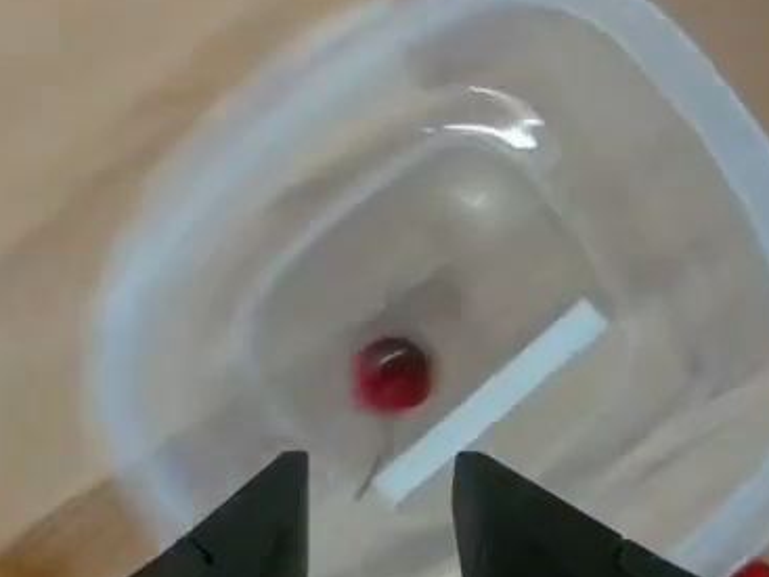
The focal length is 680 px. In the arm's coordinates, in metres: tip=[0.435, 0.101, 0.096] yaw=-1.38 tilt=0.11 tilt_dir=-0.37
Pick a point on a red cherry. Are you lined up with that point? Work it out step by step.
Red cherry: at (394, 372)
Where the gripper would land: (345, 347)
Offset right in the image ≈ 0.015 m
Offset up in the image ≈ -0.007 m
Image right, in the arm's axes = (cos(yaw), sin(yaw)) = (cos(-1.38), sin(-1.38)) = (0.190, -0.982)
Image up, in the arm's axes = (-sin(yaw), cos(yaw)) = (0.982, 0.190)
Move = offset right × image right + offset up × image up = 0.015 × (0.190, -0.982) + (-0.007) × (0.982, 0.190) = (-0.004, -0.016) m
Target = tip + move = (0.435, 0.101) + (-0.004, -0.016) = (0.431, 0.085) m
Distance to move = √((-0.004)² + (-0.016)²) = 0.016 m
Lined up (within 0.02 m)? 0.016 < 0.02, so yes
